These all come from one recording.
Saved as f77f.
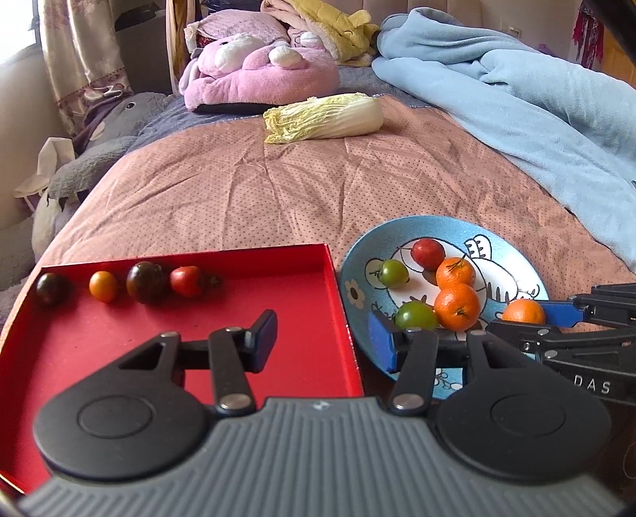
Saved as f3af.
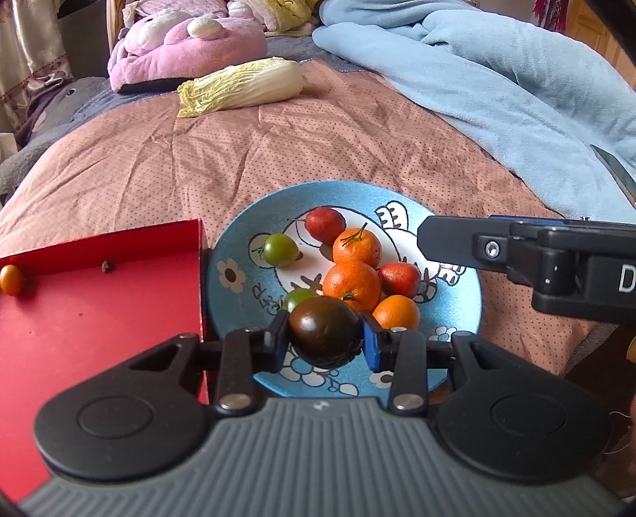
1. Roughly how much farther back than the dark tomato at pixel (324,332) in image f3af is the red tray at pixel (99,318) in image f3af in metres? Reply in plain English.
Around 0.061 m deeper.
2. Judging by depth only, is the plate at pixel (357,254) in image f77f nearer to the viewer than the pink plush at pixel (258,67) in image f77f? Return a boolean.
True
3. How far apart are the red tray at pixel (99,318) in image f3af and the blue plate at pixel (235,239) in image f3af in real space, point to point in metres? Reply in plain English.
I'd say 0.133 m.
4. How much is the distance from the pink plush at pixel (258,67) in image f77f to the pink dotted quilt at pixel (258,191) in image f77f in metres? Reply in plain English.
I get 0.348 m.
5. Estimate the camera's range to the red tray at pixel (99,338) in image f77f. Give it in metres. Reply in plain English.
I'd estimate 0.205 m.
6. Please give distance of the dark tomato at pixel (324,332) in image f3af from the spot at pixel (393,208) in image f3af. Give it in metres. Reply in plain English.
Best guess: 0.179 m.
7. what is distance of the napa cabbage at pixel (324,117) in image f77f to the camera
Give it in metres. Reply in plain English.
The camera is 0.462 m from the napa cabbage at pixel (324,117) in image f77f.
